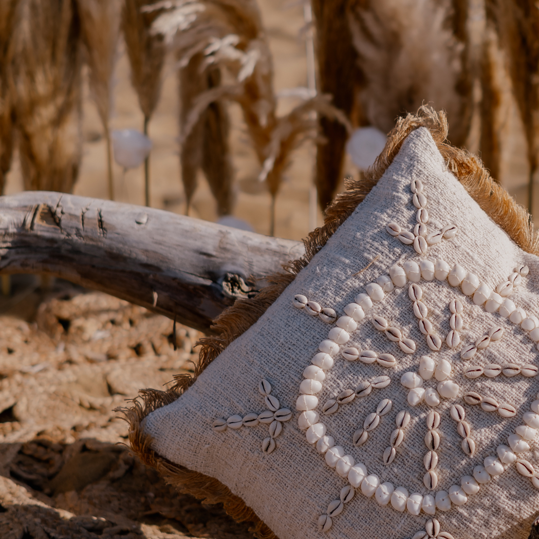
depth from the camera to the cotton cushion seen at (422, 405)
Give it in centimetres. Approximately 120.4 cm.
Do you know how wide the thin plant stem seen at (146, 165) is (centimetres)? About 0.5 cm, judging by the image.
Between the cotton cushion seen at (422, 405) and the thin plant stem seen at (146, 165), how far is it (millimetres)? ~982 mm
